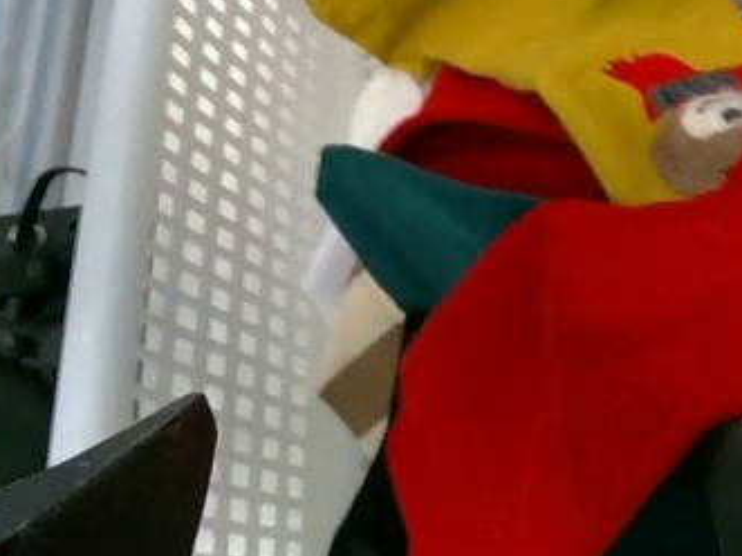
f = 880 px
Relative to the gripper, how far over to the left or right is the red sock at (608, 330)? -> Right: 2.6 cm.
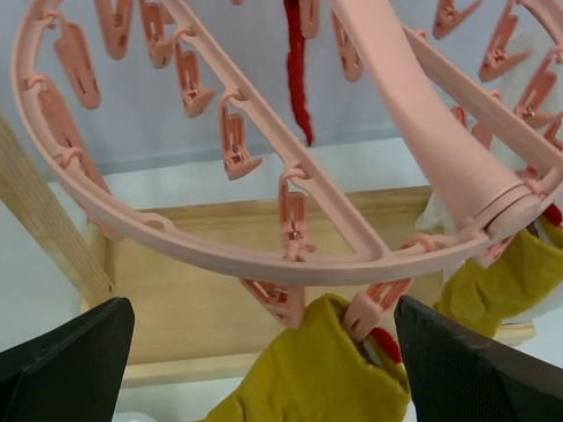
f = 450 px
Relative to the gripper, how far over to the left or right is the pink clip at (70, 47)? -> Left: 12.1 cm.
